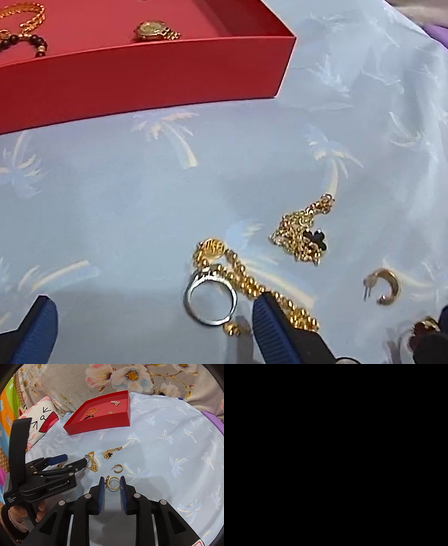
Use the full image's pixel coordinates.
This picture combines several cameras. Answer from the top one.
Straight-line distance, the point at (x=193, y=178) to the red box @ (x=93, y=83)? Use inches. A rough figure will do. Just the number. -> 3
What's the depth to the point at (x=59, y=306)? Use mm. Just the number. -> 118
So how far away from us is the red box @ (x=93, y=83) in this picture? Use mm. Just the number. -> 179
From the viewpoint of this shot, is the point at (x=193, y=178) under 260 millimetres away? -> Yes
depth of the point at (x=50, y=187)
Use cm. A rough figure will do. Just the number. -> 16
